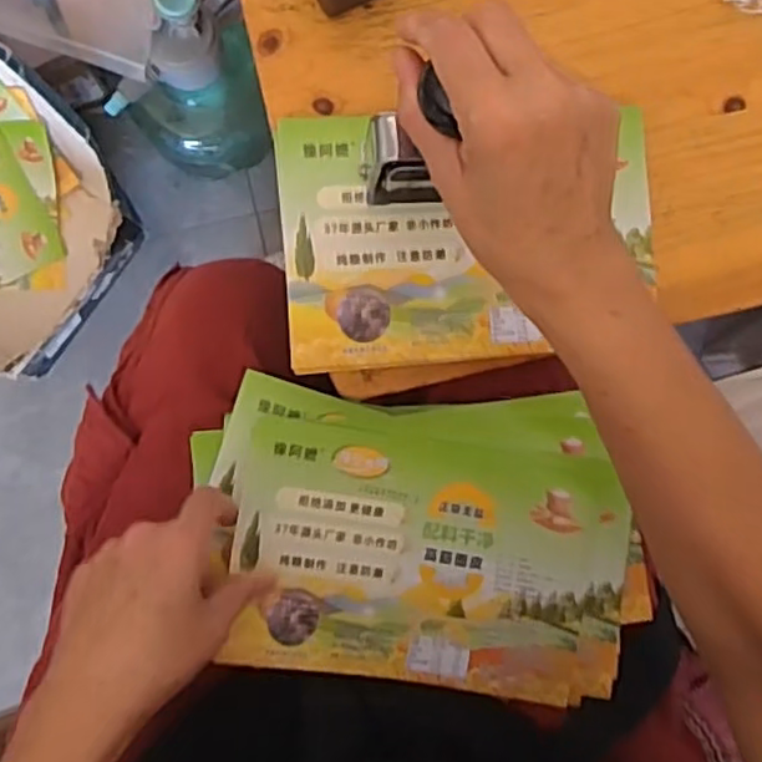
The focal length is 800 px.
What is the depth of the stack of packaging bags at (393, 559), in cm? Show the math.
Opposite edges: (230, 545), (641, 545)
Physical span ≈ 24.2 cm
Apparent span = 641 - 230 = 411 px
Distance = focal length × physical span / apparent span = 800 × 24.2 / 411 = 47.1 cm
